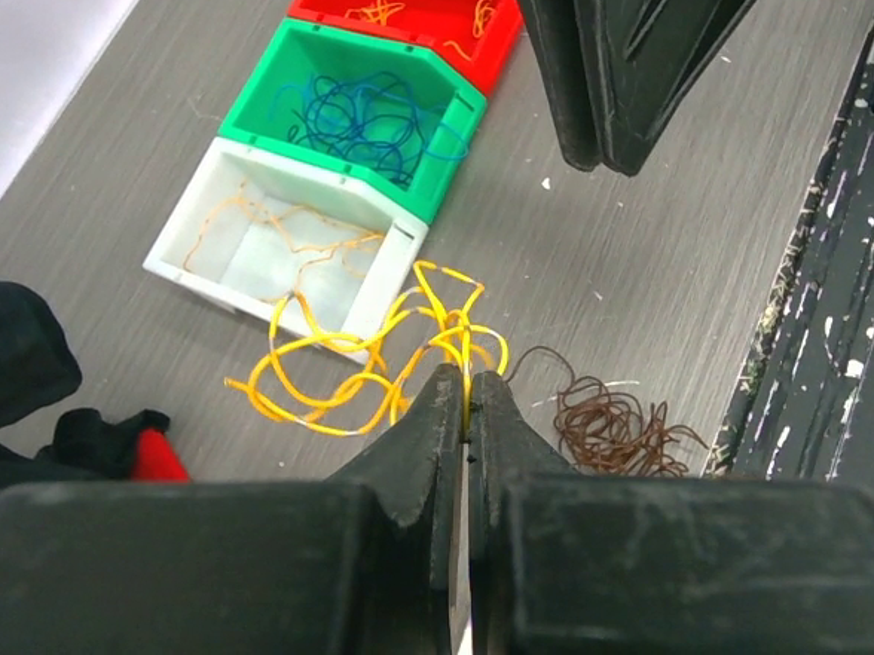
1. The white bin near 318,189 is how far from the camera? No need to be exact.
503 mm
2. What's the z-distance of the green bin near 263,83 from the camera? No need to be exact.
528 mm
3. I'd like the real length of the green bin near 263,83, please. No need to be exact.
186 mm
